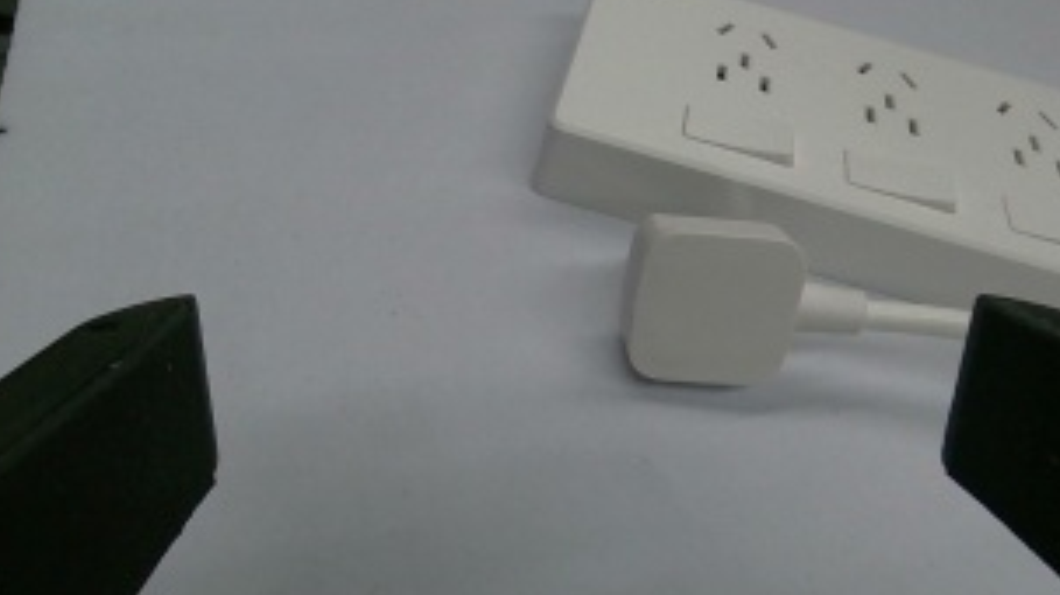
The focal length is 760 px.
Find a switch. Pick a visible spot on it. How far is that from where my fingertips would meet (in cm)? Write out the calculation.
Where the fingertips would meet: at (593, 365), depth: about 11.4 cm
Switch: at (725, 124), depth: about 20.4 cm
Forward = object depth - fingertip depth = 20.4 - 11.4 = 9.0 cm
Right of the fingertips: about 4.3 cm
Down from the fingertips: about -5.9 cm
Distance = sqrt(forward^2 + right^2 + down^2) = sqrt(9.0^2 + 4.3^2 + (-5.9)^2) = 11.6 cm
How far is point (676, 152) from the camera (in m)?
0.194
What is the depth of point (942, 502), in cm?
17.5
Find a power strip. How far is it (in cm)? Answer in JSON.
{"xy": [956, 183], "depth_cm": 20.4}
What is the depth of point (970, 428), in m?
0.092
